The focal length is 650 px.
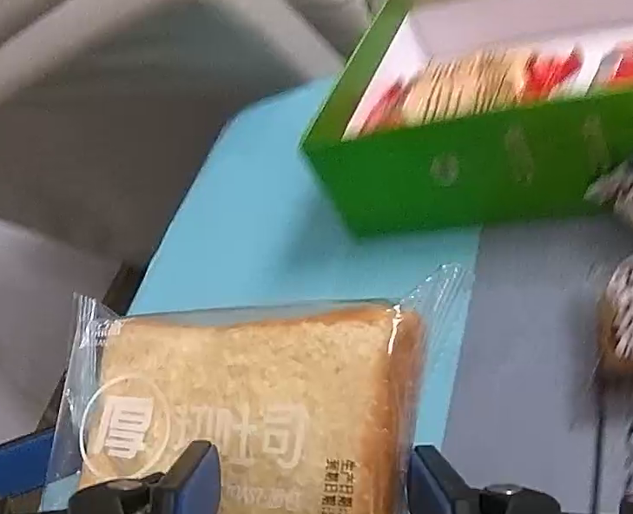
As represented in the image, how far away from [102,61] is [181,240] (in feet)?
0.669

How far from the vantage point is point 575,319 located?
254mm

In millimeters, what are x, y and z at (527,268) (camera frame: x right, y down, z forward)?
(97, 5, 287)

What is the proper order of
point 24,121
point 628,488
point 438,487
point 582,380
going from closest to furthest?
point 438,487
point 628,488
point 582,380
point 24,121

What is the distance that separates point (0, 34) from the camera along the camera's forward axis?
60.7 centimetres

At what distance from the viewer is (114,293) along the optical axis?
1441mm

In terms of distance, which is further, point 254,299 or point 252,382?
point 254,299

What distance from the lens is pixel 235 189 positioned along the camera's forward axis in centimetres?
47.9

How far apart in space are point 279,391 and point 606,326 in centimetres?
13.7

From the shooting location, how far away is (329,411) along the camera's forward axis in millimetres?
137

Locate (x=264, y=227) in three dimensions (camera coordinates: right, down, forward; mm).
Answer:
(-34, -20, 422)

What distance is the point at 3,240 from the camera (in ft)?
3.879

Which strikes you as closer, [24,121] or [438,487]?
[438,487]

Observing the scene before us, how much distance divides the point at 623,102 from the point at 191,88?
1.436ft

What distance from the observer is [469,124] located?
27.9cm

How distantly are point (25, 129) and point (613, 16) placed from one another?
563 millimetres

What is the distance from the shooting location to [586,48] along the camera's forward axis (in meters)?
0.399

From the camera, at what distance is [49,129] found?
632 mm

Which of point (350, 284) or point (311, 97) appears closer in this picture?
point (350, 284)

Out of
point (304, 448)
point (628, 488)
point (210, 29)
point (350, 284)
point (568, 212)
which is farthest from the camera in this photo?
point (210, 29)

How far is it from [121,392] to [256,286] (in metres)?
0.211

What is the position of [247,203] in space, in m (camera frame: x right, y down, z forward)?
(-0.048, -0.038, 0.455)

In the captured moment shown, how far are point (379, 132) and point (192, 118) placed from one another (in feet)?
1.249
